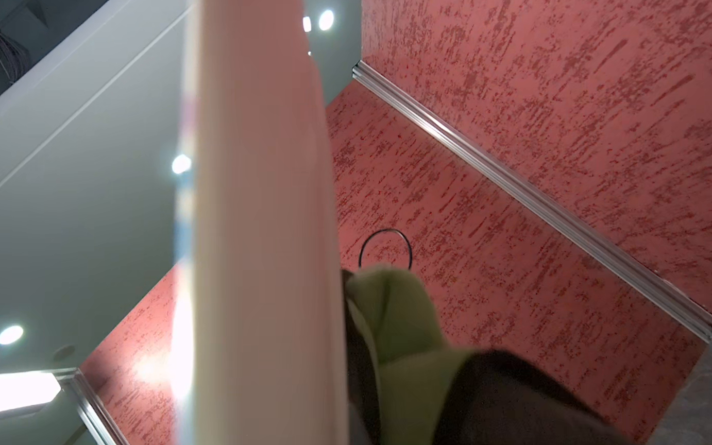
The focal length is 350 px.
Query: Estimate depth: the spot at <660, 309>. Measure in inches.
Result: 31.7 inches
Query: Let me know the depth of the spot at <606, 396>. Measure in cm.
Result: 75.6 centimetres
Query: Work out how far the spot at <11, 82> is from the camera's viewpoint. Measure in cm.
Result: 136.9 centimetres
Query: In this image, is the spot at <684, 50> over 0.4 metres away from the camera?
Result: Yes
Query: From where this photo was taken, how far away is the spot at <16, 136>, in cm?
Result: 130.7 centimetres
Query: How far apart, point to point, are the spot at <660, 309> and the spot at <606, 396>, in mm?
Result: 212 millimetres
